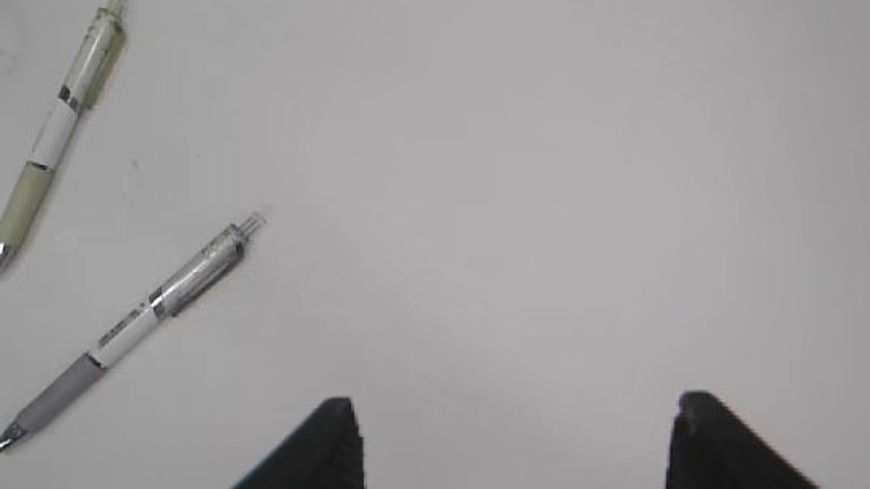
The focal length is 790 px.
Input: Give the distance from the end effector fingertips to the pen located at <223, 250>. (Unit: cm) No need to be exact.
Output: Around 29 cm, I'd say.
